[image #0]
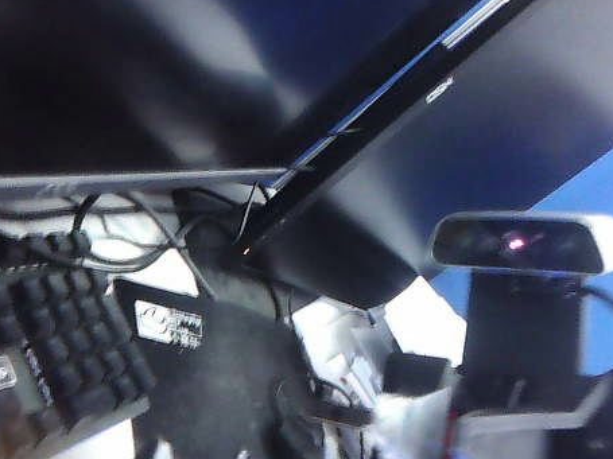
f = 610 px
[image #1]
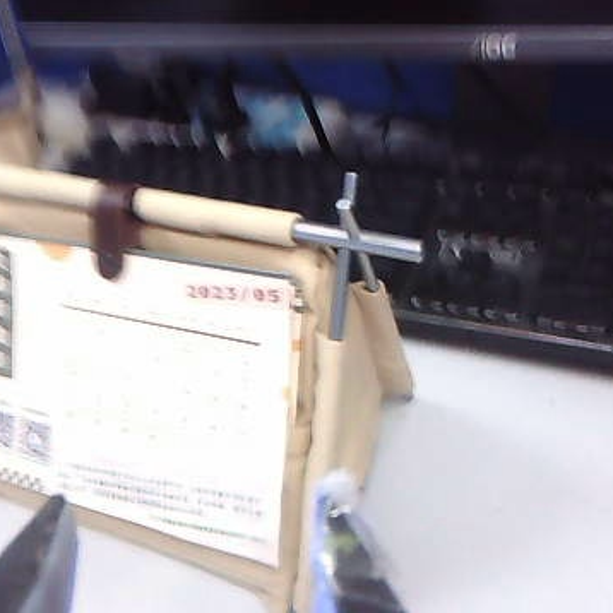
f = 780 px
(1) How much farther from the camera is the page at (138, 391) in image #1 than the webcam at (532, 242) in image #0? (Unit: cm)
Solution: 7.5 centimetres
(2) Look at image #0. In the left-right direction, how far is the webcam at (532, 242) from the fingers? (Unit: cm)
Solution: Right 9.8 centimetres
